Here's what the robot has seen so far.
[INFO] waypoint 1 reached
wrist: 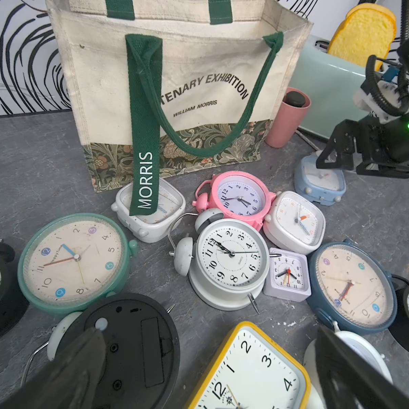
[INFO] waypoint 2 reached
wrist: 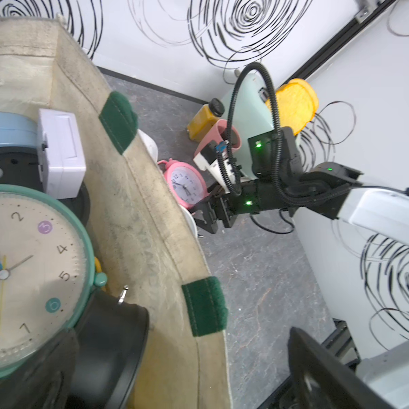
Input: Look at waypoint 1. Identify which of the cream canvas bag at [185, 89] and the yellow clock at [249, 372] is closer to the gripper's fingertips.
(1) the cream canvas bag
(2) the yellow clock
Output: 2
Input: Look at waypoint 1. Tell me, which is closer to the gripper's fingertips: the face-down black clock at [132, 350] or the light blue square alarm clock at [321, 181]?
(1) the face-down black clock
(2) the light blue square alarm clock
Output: 1
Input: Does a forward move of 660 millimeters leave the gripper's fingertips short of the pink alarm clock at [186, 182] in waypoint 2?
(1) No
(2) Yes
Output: 1
